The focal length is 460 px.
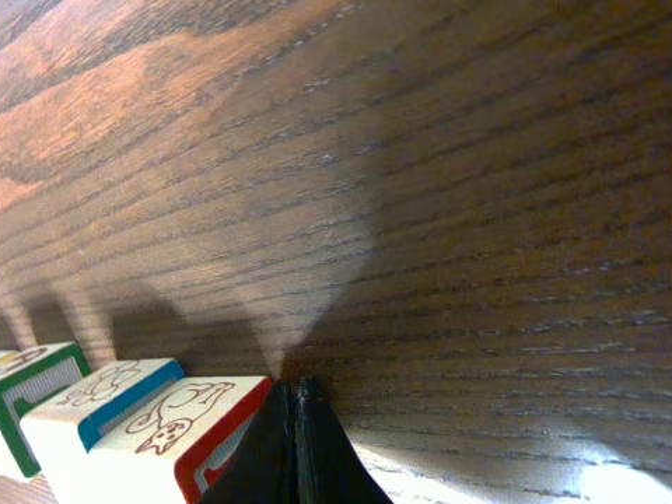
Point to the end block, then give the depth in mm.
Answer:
(175, 419), 92 mm

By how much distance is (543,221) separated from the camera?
0.064 m

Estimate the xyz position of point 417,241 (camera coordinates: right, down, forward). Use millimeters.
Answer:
(13, -2, 73)

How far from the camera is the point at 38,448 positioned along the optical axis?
0.335 ft

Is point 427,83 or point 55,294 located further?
point 55,294

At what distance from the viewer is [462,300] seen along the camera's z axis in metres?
0.073

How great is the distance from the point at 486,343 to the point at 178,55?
74 millimetres

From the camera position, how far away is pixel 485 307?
0.235ft

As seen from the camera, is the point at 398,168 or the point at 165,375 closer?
the point at 398,168

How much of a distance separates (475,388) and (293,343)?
0.116 feet

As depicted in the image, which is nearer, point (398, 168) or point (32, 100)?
point (398, 168)

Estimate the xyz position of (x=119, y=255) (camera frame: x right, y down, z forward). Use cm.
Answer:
(-5.5, 0.1, 11.1)

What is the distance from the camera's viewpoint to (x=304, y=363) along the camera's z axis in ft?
0.306

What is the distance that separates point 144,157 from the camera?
0.311 feet

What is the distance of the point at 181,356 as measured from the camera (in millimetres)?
113

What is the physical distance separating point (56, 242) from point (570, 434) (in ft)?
0.429

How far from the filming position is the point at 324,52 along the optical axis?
69 mm

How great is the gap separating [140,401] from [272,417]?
0.150 feet
